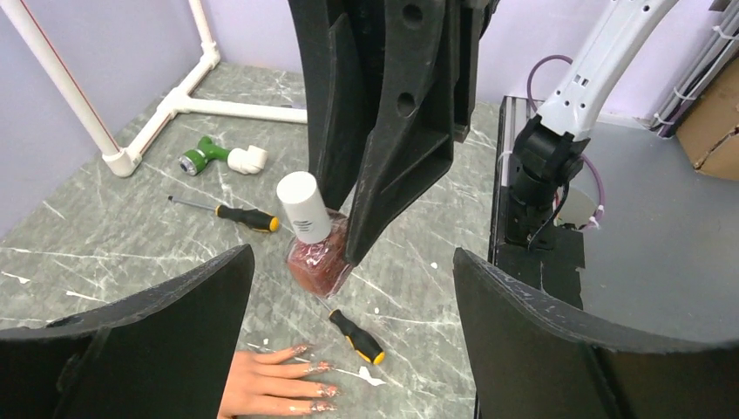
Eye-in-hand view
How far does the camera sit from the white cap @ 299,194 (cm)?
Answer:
14.2 centimeters.
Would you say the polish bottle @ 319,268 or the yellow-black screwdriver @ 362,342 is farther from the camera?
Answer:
The yellow-black screwdriver.
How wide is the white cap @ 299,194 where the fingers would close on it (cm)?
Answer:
1.5 centimeters.
